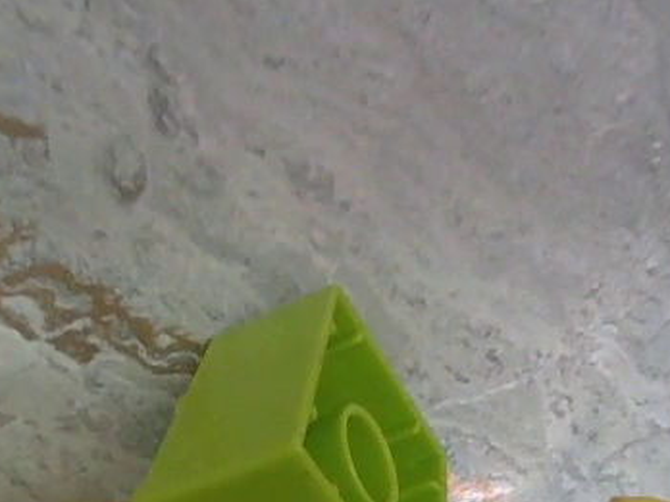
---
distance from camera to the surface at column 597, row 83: 11.4 cm
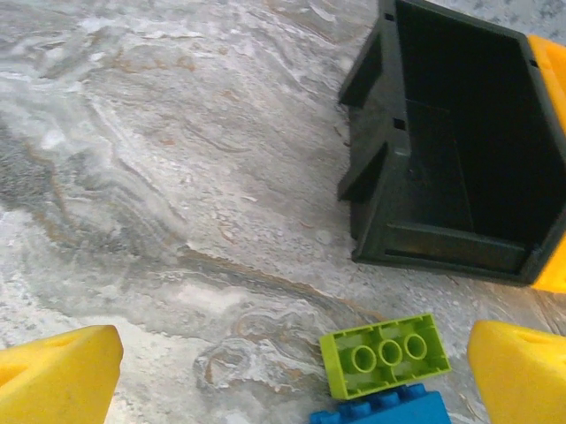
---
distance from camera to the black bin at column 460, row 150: 29.1 cm
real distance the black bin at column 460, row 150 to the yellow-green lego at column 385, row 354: 18.9 cm
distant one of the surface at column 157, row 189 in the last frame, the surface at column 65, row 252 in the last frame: the surface at column 157, row 189 in the last frame
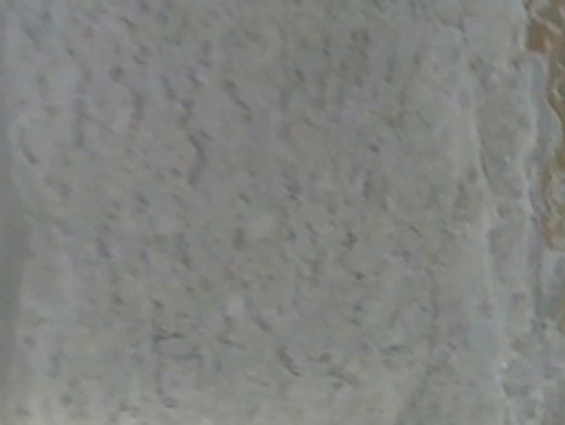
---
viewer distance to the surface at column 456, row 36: 14.2 cm
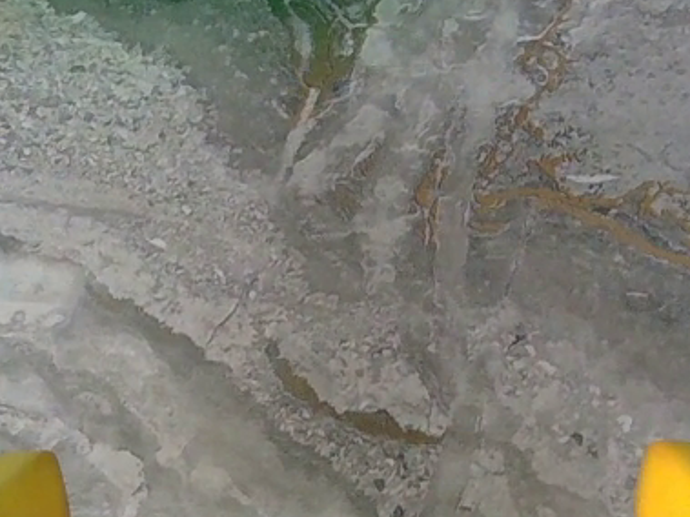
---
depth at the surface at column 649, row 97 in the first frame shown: 11.8 cm
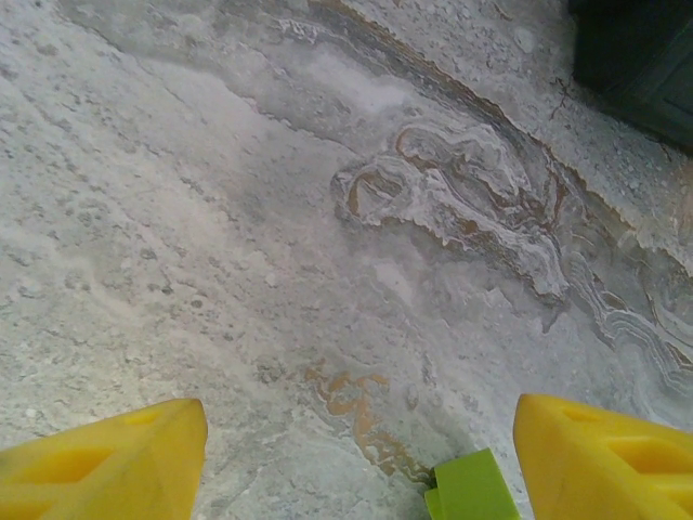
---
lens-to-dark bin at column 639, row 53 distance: 14.5 cm
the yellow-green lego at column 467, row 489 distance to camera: 12.4 cm
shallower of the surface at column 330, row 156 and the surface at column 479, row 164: the surface at column 330, row 156
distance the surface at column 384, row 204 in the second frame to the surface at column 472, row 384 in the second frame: 12.9 cm
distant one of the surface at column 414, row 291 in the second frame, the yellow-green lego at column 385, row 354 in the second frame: the surface at column 414, row 291 in the second frame
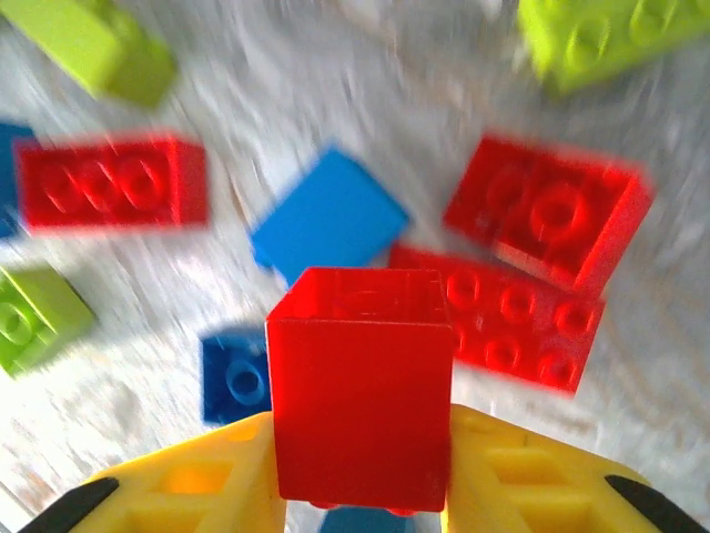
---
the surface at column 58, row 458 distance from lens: 19.4 cm
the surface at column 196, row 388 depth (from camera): 17.5 cm
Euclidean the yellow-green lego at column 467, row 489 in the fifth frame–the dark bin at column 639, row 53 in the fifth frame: 15.5 cm
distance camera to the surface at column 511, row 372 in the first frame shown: 11.8 cm
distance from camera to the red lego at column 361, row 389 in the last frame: 7.6 cm
